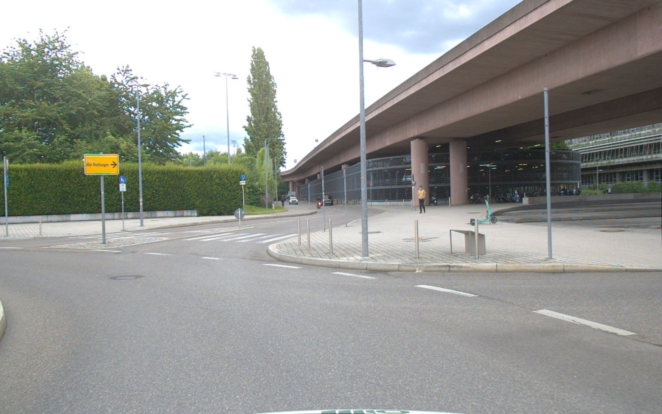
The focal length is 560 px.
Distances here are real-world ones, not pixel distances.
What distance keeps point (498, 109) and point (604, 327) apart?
4005 centimetres

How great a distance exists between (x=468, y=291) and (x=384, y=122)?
204ft

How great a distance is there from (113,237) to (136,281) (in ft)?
55.3

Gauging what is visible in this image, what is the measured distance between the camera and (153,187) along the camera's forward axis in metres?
42.7

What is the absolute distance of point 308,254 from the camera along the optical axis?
15957 millimetres

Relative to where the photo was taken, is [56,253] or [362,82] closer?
[362,82]

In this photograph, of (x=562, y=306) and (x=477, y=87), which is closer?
(x=562, y=306)

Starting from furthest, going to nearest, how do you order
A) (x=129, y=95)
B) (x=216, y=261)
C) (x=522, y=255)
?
(x=129, y=95) > (x=216, y=261) > (x=522, y=255)

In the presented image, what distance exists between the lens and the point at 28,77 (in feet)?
142

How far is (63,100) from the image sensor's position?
45.5 m

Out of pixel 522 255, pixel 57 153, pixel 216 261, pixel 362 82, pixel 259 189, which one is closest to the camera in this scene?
pixel 522 255

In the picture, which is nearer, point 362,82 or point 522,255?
point 522,255

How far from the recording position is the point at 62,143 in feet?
140

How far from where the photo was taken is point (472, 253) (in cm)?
1400

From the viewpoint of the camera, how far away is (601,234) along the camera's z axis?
17.5 meters

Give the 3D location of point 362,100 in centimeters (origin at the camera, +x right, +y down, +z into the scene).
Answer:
(69, -258, 1460)

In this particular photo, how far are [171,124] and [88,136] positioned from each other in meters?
6.52

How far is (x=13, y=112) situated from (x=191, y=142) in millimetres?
13614

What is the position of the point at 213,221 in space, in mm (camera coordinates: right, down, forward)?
(-8524, 1165, 38791)

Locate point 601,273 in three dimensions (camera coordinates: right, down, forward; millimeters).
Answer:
(5304, 1331, 11126)

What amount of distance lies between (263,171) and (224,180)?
22.4 meters

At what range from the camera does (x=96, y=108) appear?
46.0 meters

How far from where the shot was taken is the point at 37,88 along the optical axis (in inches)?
1777
